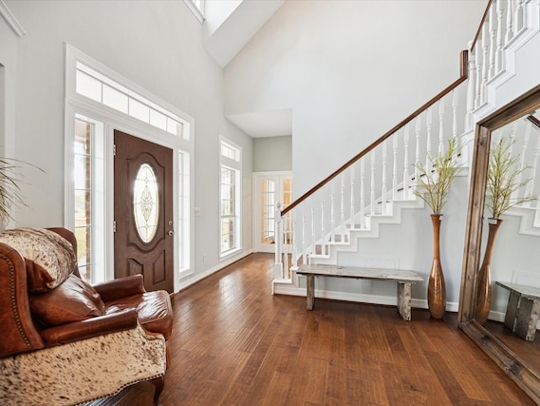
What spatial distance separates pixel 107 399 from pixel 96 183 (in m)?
1.88

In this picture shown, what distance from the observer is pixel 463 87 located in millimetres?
3729

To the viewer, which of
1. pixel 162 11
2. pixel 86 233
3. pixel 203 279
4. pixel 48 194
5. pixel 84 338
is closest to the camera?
pixel 84 338

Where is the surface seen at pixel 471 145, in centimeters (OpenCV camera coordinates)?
(218, -62, 272)

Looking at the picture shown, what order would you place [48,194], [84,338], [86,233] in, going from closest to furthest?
[84,338] < [48,194] < [86,233]

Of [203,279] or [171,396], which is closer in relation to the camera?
[171,396]

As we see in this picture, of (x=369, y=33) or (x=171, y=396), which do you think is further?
(x=369, y=33)

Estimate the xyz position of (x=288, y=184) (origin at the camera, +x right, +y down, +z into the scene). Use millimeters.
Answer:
(454, -452, 6354)

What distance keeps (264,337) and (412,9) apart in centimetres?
521

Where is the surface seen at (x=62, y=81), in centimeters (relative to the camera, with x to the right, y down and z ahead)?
(-172, -101, 213)

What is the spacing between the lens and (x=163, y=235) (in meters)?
3.35

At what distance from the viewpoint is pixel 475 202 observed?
7.97 ft

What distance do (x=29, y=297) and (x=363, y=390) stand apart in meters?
1.97

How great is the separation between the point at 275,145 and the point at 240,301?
4.16 metres

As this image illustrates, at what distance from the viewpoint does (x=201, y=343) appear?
222cm

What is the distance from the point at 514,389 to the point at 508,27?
2885mm

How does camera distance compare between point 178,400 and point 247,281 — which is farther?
point 247,281

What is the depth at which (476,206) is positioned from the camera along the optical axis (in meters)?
2.41

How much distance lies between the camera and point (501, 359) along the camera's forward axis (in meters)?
1.82

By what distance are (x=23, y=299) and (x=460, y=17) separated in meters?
5.87

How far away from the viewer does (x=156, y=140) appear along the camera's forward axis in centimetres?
320

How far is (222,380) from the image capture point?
5.73 ft

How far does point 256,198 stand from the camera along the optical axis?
21.2 feet
